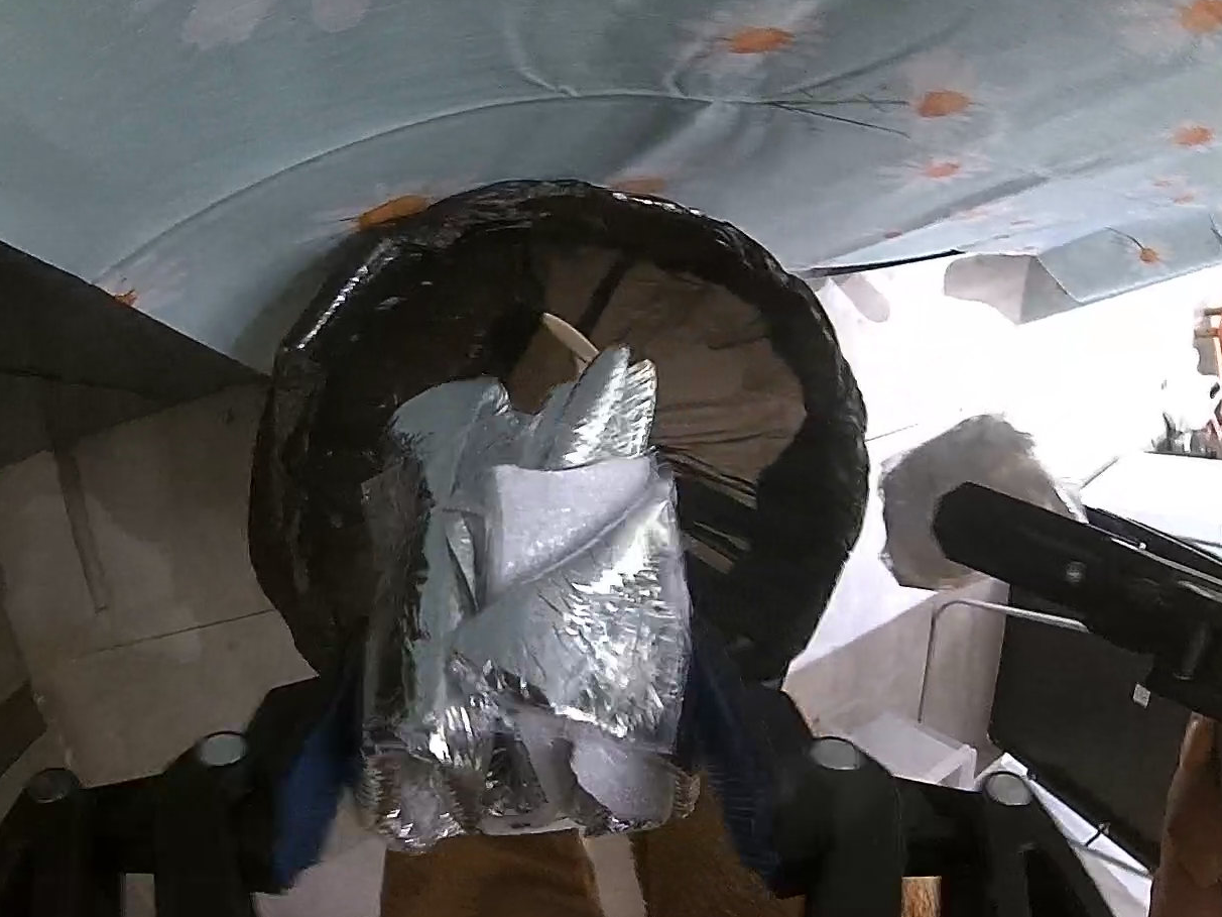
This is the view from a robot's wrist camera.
Of the black liner and the crumpled silver foil wrapper, the one sitting further away is the black liner.
The direct distance between the black liner at pixel (814, 459) and the crumpled silver foil wrapper at pixel (531, 600) works out to 23.2 centimeters.
Measured across, the crumpled silver foil wrapper comes to 4.9 centimeters.
